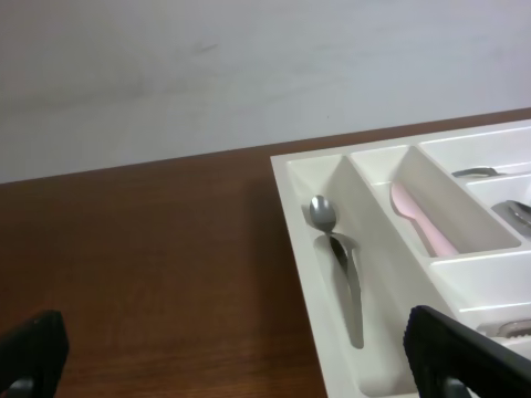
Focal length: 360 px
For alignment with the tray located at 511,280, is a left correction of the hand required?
No
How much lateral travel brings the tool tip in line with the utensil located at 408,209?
Right: 7.5 inches
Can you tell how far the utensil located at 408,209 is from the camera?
15.8 inches
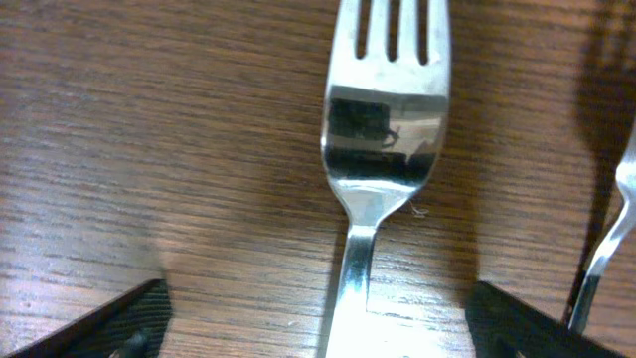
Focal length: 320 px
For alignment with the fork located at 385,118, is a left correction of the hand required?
No
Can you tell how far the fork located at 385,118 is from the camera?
2.7 inches
